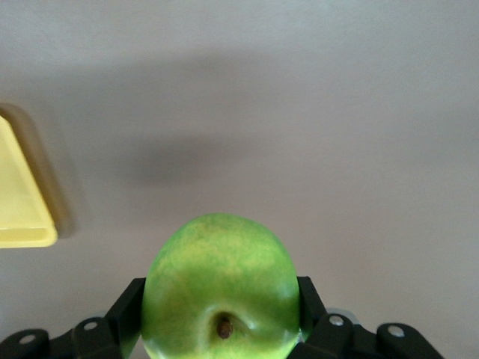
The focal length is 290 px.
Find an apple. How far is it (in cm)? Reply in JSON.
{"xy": [221, 292], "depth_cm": 12.2}
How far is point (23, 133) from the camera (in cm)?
46.6
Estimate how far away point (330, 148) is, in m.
0.457
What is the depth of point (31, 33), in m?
0.396
